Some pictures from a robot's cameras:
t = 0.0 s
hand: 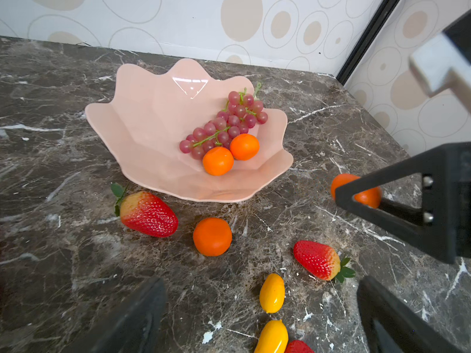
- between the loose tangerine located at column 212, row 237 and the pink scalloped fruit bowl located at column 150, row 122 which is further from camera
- the pink scalloped fruit bowl
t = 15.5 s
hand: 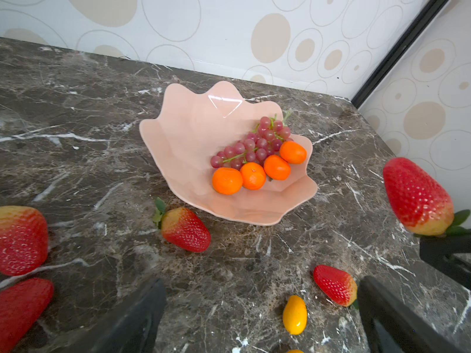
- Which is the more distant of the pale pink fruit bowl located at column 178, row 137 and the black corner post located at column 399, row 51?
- the black corner post
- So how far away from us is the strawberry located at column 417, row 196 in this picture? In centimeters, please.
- approximately 14.5 cm
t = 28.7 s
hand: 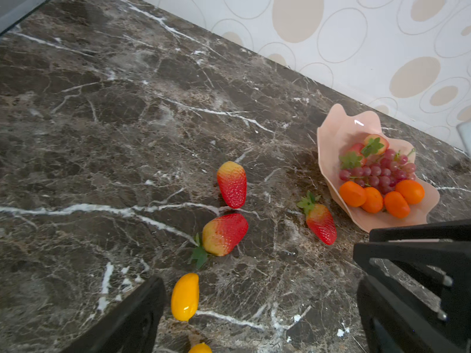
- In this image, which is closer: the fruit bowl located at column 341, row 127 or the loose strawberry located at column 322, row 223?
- the loose strawberry
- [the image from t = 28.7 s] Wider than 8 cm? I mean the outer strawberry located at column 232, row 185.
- no
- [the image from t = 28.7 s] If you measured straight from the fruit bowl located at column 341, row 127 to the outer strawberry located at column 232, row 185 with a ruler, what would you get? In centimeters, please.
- approximately 25.0 cm
